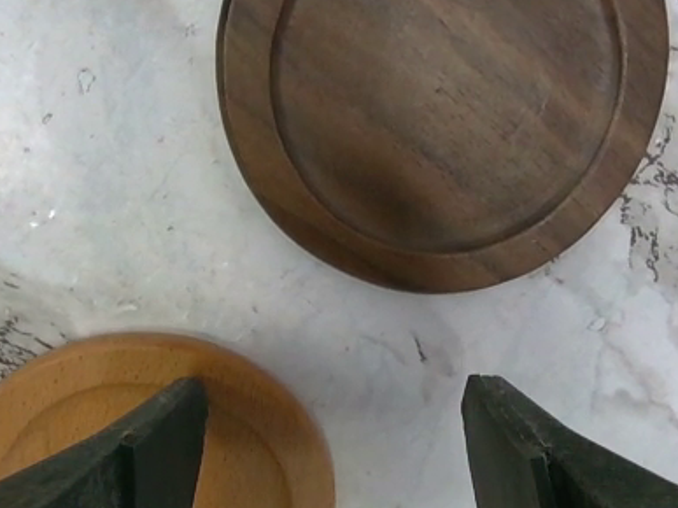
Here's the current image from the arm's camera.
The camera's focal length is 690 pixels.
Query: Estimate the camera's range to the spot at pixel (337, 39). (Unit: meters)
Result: 0.134
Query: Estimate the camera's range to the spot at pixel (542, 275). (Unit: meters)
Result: 0.157
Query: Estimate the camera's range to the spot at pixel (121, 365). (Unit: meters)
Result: 0.148
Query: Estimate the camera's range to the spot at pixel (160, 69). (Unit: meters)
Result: 0.139
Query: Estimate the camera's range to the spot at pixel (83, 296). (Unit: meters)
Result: 0.152
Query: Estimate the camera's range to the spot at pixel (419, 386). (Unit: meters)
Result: 0.163
